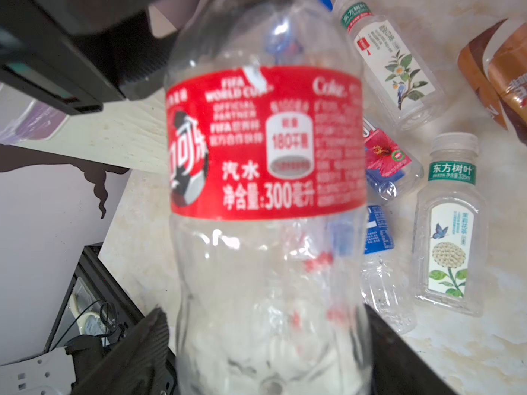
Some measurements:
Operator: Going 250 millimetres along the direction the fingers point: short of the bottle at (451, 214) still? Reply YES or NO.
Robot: NO.
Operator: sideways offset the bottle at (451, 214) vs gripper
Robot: Right by 184 millimetres.
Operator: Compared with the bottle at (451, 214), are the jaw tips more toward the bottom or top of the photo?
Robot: Bottom.
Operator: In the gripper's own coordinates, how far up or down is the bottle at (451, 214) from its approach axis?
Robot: Down by 48 millimetres.
